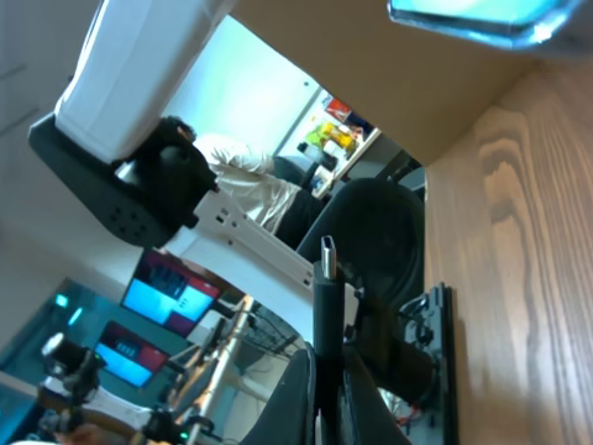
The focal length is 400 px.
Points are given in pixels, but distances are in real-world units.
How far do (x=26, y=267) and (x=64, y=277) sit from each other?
346 millimetres

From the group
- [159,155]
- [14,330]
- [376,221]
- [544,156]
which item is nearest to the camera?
[159,155]

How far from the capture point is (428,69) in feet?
2.480

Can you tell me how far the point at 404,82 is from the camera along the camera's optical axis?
78.0 centimetres

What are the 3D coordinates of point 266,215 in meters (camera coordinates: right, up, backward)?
(-0.140, 0.033, -1.945)

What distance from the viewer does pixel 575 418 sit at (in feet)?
1.032

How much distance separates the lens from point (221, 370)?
153.2 centimetres

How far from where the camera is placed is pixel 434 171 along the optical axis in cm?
84.4

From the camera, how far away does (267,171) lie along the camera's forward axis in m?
2.057

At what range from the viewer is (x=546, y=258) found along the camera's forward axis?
1.420 ft

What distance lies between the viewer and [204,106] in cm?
288.1

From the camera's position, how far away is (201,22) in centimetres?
24.1

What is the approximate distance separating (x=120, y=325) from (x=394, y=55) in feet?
6.268

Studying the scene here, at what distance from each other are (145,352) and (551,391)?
6.980ft

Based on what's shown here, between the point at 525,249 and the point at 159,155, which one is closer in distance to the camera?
the point at 159,155

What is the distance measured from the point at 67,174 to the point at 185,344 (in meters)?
1.833

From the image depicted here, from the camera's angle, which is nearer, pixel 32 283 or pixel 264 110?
pixel 264 110

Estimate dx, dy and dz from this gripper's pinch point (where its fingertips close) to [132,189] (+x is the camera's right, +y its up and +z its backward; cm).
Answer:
(-13.5, 6.0, -23.0)

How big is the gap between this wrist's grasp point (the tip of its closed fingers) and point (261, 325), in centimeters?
169.6

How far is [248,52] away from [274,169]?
0.910 metres

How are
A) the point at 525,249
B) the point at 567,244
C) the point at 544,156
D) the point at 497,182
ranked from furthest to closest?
the point at 497,182 → the point at 544,156 → the point at 525,249 → the point at 567,244

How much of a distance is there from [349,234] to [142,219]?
0.757 meters

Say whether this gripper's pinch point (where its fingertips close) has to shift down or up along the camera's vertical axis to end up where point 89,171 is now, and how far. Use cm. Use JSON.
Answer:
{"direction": "up", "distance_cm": 7.3}

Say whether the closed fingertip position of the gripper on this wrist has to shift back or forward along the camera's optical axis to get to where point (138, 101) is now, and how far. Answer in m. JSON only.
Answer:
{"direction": "forward", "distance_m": 0.185}

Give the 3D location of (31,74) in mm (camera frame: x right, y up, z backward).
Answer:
(-1853, 1039, -2946)

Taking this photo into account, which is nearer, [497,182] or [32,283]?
[497,182]

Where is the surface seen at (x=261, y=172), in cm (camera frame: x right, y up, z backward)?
(-17.1, 25.1, -203.0)
